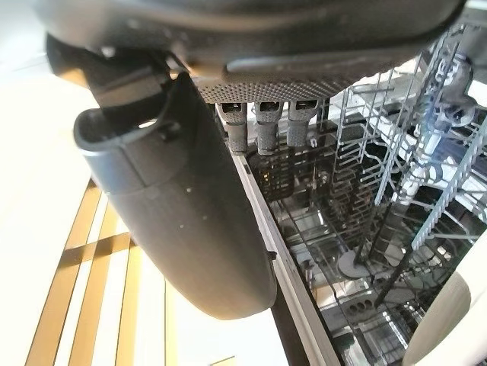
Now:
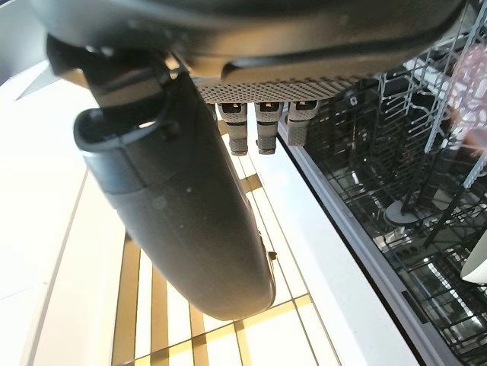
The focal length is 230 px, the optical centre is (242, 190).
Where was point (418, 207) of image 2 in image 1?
[370, 261]
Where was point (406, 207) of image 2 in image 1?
[359, 259]
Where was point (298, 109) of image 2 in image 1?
on the gripper
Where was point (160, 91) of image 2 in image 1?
on the gripper
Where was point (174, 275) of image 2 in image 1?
on the gripper
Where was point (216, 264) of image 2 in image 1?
on the gripper
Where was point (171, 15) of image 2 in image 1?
on the gripper
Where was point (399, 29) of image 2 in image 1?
on the gripper
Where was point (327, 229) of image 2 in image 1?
hidden
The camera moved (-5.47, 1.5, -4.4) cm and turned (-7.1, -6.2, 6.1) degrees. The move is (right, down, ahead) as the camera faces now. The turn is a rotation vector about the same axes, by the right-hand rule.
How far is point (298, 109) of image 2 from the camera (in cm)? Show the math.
Same point in image 1: it moves with the camera, so can't triangulate
Depth ≈ 12.8 cm
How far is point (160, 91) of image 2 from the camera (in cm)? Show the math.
Same point in image 1: it moves with the camera, so can't triangulate
Depth ≈ 4.7 cm
